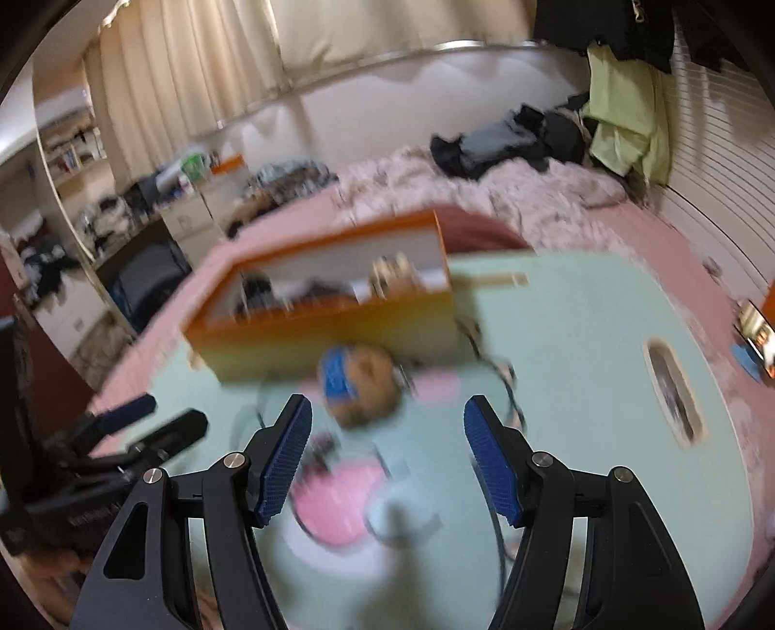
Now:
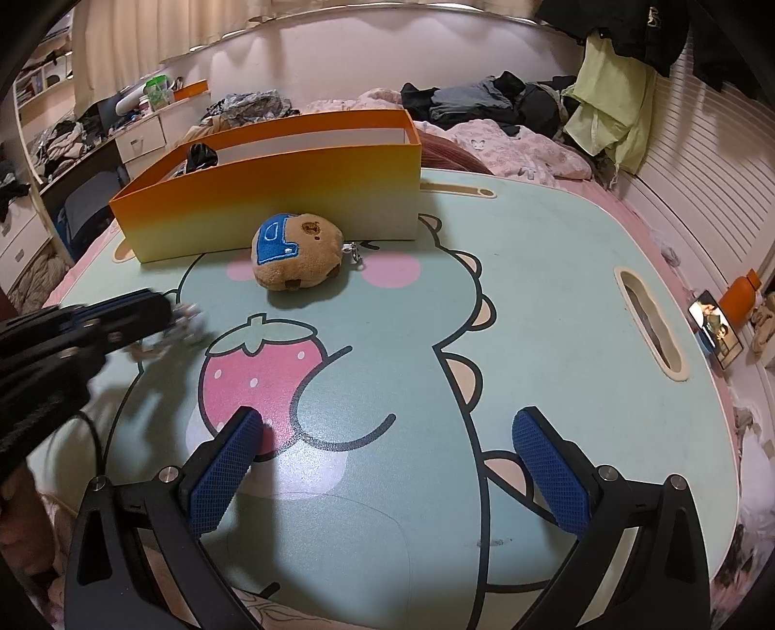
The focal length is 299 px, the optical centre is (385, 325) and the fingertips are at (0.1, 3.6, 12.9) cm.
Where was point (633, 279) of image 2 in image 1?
[662, 346]
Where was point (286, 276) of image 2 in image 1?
[352, 414]
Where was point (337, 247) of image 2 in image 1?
[390, 380]
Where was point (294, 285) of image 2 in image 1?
[358, 417]
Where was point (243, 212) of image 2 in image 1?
[306, 345]
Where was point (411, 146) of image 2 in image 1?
[443, 293]
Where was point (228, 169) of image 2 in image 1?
[290, 322]
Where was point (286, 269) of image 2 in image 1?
[352, 410]
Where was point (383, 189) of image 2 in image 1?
[423, 325]
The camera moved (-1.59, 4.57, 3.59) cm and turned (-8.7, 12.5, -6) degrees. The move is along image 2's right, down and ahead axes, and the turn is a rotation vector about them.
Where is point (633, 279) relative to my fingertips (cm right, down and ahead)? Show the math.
Same point in image 1: (662, 346)
Lens distortion: too large to triangulate
Depth by eye ≈ 17.4 cm
Right of the camera ≈ 19.6 cm
Down from the camera ≈ -3.6 cm
Offset = (right, down, depth) - fingertips = (19.6, -3.6, 17.4) - (0.1, 3.6, 12.9) = (19.5, -7.2, 4.5) cm
Is that point where the fingertips would close? no
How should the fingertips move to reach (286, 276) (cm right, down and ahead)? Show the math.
Same point in image 1: (352, 414)
Lens distortion: small
Corrected for the turn = (352, 414) rotated by (8.7, -12.5, 6) degrees = (278, 362)
Disparity in y = 362 - 276 = 86 px
Pixels from centre = 362 - 325 = 37 px
Depth = (focal length * move down - pixels from centre * move ahead) / disparity = (299 * 4.57 - 37 * 3.59) / 86 = (1366.43 - 132.83) / 86 = 1233.6 / 86 = 14.3 cm
Right of the camera ≈ -5.0 cm
Down from the camera ≈ -2.4 cm
Offset = (right, down, depth) - fingertips = (-5.0, -2.4, 14.3) - (0.1, 3.6, 12.9) = (-5.1, -6.0, 1.4) cm
Is that point where the fingertips would close? no
